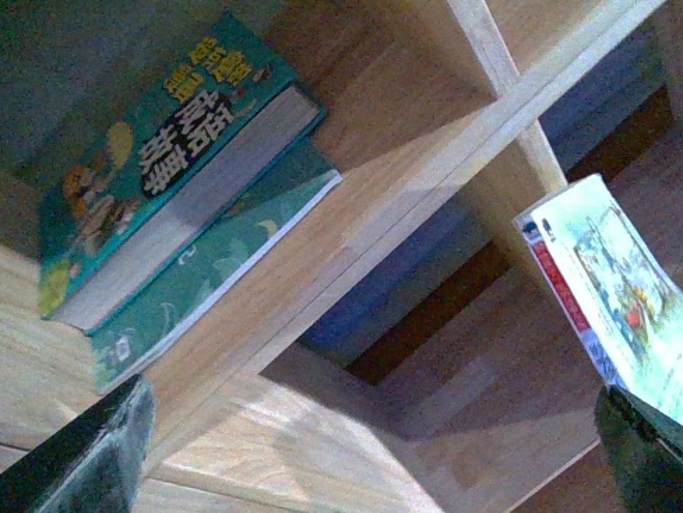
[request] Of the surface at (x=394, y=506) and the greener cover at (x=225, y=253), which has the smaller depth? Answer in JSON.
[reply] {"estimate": "greener cover at (x=225, y=253)"}
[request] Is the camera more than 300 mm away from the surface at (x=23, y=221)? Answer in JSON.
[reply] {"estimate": true}
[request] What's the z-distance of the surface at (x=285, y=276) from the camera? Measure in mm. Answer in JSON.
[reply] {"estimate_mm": 352}
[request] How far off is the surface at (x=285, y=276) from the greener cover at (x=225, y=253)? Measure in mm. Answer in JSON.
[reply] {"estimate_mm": 56}
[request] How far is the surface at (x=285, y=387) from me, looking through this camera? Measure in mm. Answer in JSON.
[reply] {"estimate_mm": 659}
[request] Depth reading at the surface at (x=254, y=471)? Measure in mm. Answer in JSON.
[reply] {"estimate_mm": 467}
